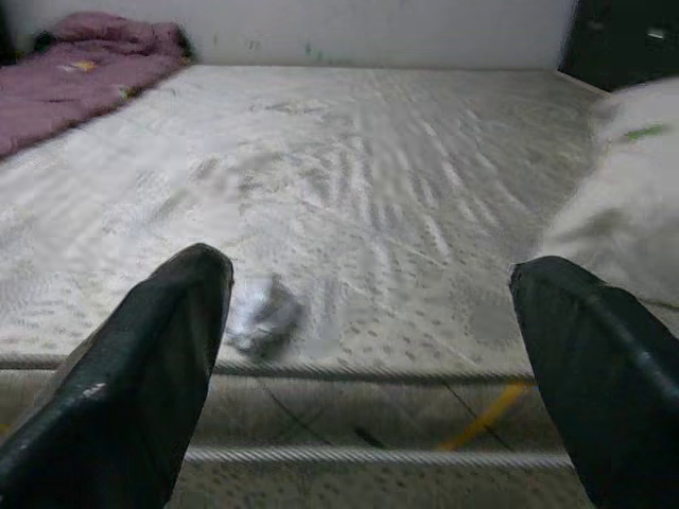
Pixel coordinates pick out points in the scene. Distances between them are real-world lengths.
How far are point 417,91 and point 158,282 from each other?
1212 millimetres

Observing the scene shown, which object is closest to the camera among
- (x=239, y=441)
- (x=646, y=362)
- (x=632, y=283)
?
(x=646, y=362)

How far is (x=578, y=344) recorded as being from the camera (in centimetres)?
7.5

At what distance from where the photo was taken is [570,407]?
78 millimetres

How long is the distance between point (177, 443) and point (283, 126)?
0.861 metres

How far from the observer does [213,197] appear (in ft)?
1.984

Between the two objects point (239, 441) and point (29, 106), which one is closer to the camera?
point (239, 441)

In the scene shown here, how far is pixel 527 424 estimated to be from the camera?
344mm

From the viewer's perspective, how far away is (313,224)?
1.791 feet

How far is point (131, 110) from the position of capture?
97.4 cm

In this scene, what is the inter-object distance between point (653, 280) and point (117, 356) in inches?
18.69

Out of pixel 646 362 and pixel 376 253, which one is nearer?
pixel 646 362

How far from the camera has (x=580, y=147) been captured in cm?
82.3

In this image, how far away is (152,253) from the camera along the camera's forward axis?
484mm

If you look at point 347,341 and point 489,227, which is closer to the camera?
point 347,341

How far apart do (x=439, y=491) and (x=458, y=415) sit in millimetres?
86

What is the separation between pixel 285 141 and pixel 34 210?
16.22 inches

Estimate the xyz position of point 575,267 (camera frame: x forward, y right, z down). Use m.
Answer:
(0.088, 0.048, 0.004)

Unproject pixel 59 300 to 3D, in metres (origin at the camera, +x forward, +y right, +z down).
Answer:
(0.415, -0.268, 0.048)

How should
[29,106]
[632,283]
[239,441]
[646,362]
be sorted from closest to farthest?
[646,362], [239,441], [632,283], [29,106]

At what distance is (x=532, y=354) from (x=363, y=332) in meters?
0.291

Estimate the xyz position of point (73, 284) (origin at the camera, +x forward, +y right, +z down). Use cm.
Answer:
(43.6, -26.8, 3.5)

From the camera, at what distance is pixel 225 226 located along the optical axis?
538mm
